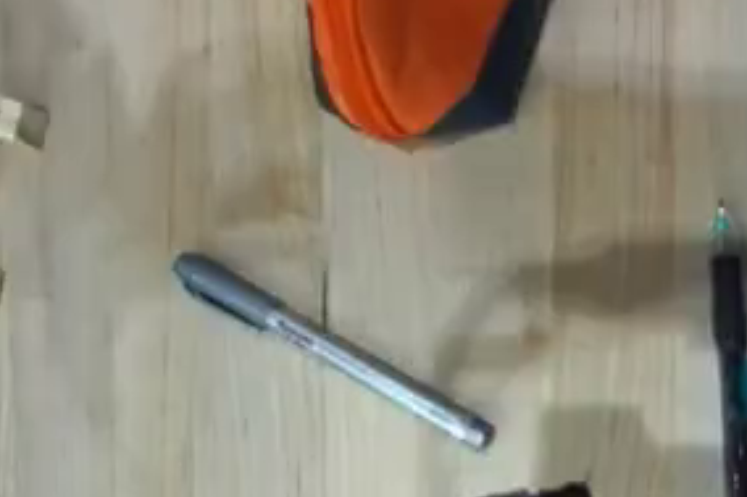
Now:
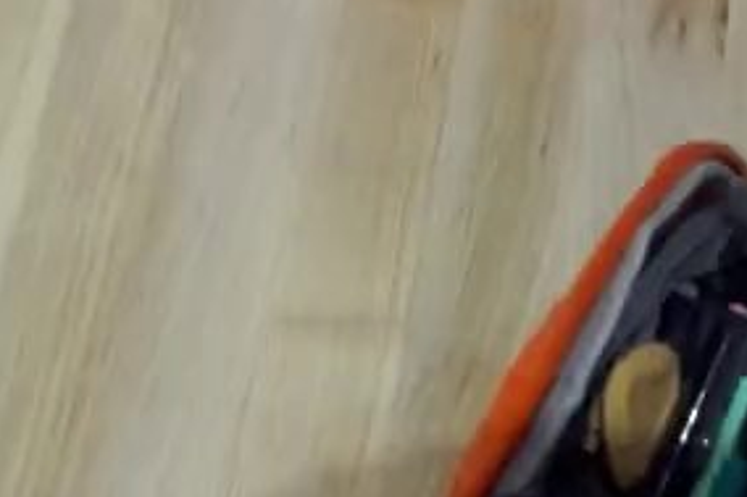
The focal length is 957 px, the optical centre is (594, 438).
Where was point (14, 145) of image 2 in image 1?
out of view
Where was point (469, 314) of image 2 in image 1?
out of view
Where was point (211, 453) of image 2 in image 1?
out of view
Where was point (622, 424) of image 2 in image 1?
out of view
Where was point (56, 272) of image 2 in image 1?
out of view
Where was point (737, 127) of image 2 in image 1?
out of view
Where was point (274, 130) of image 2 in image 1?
out of view
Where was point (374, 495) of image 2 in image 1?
out of view
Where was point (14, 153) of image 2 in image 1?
out of view
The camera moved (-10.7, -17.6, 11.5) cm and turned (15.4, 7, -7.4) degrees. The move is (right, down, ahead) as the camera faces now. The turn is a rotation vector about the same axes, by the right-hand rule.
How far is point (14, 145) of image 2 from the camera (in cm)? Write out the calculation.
Match in image 1: out of view, so can't triangulate
Estimated depth ≈ 32.0 cm
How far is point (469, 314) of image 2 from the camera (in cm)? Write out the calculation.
Match in image 1: out of view, so can't triangulate
Estimated depth ≈ 30.3 cm
